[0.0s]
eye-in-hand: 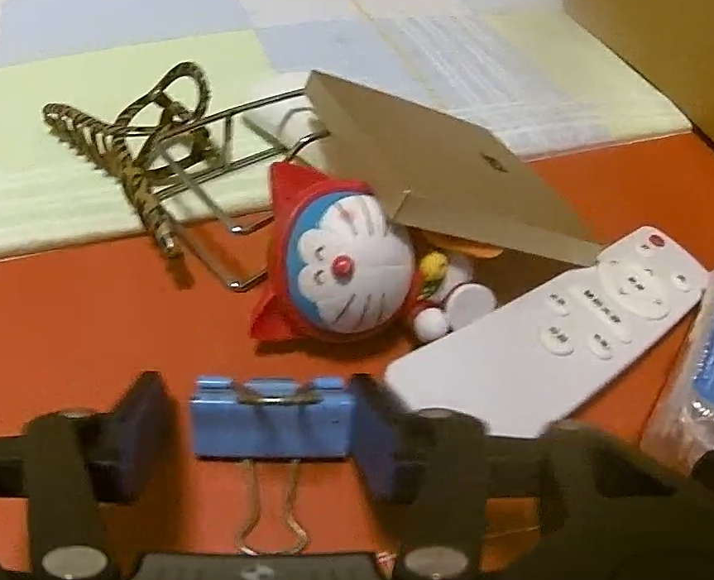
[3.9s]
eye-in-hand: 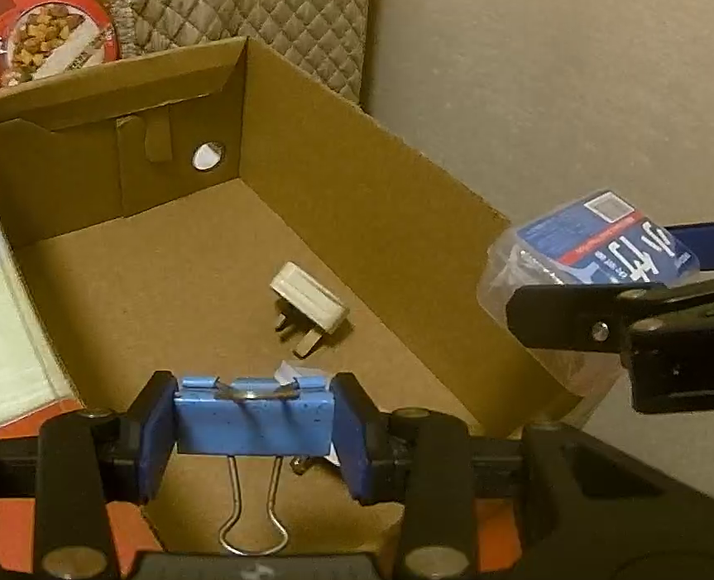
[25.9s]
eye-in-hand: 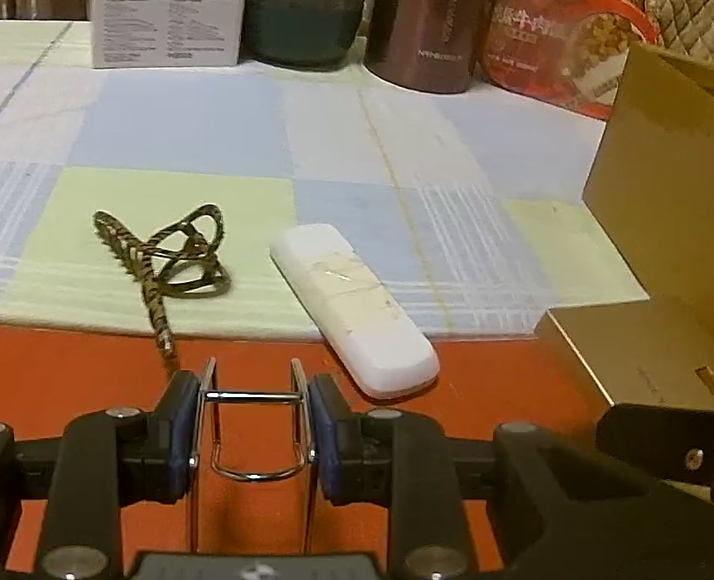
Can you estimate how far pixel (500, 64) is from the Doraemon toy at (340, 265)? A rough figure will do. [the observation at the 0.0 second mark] Approximately 214 millimetres
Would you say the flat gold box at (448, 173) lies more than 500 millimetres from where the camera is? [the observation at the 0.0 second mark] No
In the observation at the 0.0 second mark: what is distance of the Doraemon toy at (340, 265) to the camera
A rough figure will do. Approximately 160 millimetres
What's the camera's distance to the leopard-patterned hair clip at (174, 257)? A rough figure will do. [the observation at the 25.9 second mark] Approximately 286 millimetres
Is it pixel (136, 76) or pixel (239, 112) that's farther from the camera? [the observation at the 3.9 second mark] Pixel (239, 112)
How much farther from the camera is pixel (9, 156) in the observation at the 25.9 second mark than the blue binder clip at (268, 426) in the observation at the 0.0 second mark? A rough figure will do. 197 millimetres
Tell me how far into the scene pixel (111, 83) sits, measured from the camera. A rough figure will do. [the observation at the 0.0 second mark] Approximately 267 millimetres
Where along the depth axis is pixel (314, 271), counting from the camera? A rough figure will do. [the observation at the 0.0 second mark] Approximately 162 millimetres
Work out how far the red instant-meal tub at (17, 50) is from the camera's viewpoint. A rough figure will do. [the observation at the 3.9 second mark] Approximately 481 millimetres
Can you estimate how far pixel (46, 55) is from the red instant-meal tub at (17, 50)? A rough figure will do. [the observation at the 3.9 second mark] Approximately 29 millimetres
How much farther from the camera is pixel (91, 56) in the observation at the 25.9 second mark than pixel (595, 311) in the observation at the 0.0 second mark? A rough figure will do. 278 millimetres
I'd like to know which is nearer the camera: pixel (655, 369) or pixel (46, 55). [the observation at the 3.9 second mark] Pixel (655, 369)
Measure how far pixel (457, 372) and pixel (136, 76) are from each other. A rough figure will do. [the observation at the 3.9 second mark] Approximately 281 millimetres
